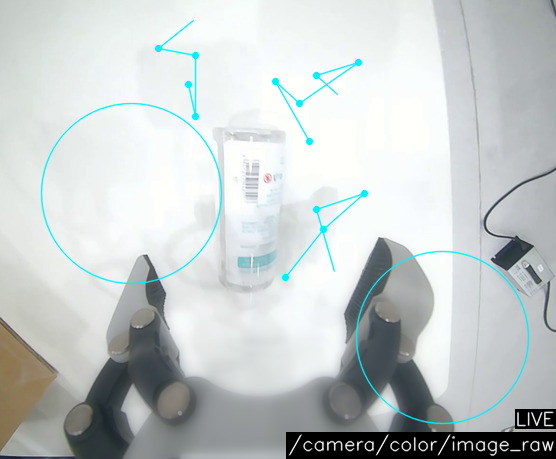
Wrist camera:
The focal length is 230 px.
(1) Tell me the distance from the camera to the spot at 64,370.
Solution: Looks like 23.7 centimetres.
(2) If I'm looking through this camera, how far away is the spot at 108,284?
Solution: Close to 18.8 centimetres.
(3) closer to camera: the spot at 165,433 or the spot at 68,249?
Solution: That's the spot at 165,433.
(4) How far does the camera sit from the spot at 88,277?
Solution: Estimated at 18.5 centimetres.
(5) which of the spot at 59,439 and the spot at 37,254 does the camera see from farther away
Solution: The spot at 59,439 sits farther back.
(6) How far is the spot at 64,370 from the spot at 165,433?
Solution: That's roughly 29.9 centimetres.
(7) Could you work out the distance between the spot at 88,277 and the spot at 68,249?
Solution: The distance is about 2.8 centimetres.
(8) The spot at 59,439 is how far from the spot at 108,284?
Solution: Best guess: 33.1 centimetres.
